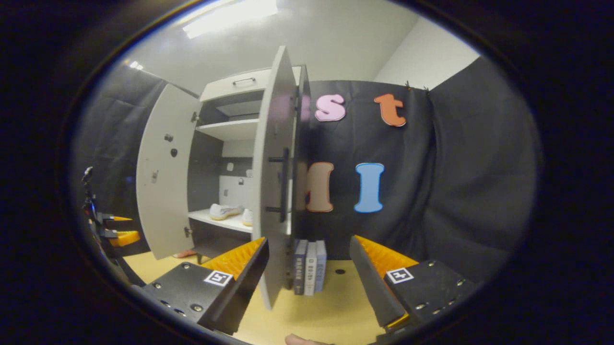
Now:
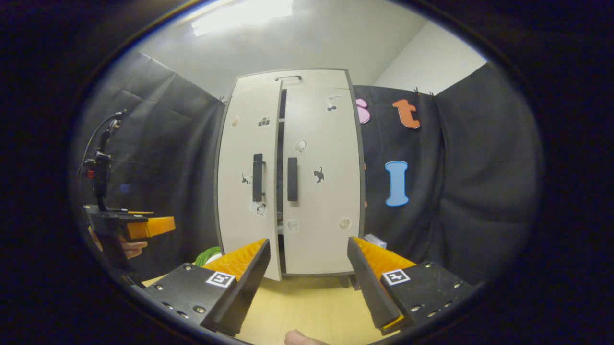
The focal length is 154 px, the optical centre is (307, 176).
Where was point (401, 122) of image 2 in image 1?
[382, 120]
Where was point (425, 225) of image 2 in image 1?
[402, 237]
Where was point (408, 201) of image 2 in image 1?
[382, 208]
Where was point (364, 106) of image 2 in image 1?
[341, 102]
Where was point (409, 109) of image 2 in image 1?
[395, 105]
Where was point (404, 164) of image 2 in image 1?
[379, 166]
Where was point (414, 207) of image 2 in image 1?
[389, 215]
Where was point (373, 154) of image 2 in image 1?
[343, 153]
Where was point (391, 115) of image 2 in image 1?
[371, 111]
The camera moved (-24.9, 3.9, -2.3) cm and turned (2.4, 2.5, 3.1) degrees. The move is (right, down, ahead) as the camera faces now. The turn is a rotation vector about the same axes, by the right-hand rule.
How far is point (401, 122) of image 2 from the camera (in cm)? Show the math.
Same point in image 1: (382, 120)
Lens distortion: too large to triangulate
Depth by eye ≈ 86.7 cm
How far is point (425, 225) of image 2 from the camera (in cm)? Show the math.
Same point in image 1: (402, 237)
Lens distortion: too large to triangulate
Depth by eye ≈ 81.0 cm
